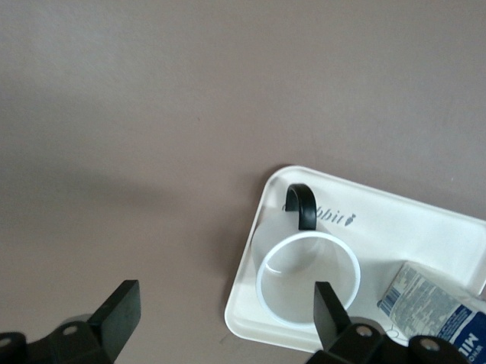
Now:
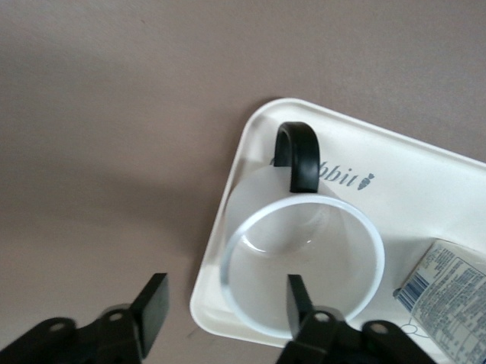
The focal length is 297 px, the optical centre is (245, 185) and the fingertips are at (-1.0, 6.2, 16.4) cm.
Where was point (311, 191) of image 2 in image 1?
[312, 229]
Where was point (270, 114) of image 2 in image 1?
[282, 175]
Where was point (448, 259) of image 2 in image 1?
[412, 275]
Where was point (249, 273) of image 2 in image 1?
[271, 287]
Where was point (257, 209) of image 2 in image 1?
[280, 242]
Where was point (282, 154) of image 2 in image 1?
[291, 203]
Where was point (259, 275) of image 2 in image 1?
[277, 289]
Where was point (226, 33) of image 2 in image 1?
[252, 124]
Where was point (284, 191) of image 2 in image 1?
[294, 229]
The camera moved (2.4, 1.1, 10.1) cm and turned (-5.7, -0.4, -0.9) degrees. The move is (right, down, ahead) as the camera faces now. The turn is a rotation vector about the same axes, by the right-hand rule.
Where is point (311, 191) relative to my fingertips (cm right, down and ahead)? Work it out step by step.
Same point in image 1: (312, 229)
Lens distortion: small
Without the rotation = (312, 229) rotated by (5.7, 0.4, 0.9) degrees = (313, 200)
Shift in y = 200 - 191 = 9 px, too small to triangulate
Depth ≈ 16.3 cm
Right of the camera = (x - centre x) × depth / focal length = (311 - 245) × 16.3 / 297 = 3.6 cm
Down from the camera = (y - centre y) × depth / focal length = (191 - 185) × 16.3 / 297 = 0.3 cm
From the fingertips = (right, down, depth) - fingertips = (3.6, 0.3, 16.3) - (-1.0, 6.2, 16.4) = (4.6, -5.9, -0.1) cm
Is that point where the fingertips would close? no
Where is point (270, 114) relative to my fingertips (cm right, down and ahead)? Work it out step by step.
Same point in image 1: (282, 175)
Lens distortion: small
Without the rotation = (282, 175) rotated by (5.7, 0.4, 0.9) degrees = (285, 146)
Shift in y = 146 - 114 = 32 px
Pixels from centre = 146 - 185 = -39 px
Depth = (focal length × move down - pixels from centre × move ahead) / shift = (297 × 1.1 - (-39) × 10.1) / 32 = (326.7 - (-393.9)) / 32 = 720.6 / 32 = 22.5 cm
Right of the camera = (x - centre x) × depth / focal length = (270 - 245) × 22.5 / 297 = 1.9 cm
Down from the camera = (y - centre y) × depth / focal length = (114 - 185) × 22.5 / 297 = -5.4 cm
From the fingertips = (right, down, depth) - fingertips = (1.9, -5.4, 22.5) - (-1.0, 6.2, 16.4) = (2.9, -11.6, 6.1) cm
Is that point where the fingertips would close? no
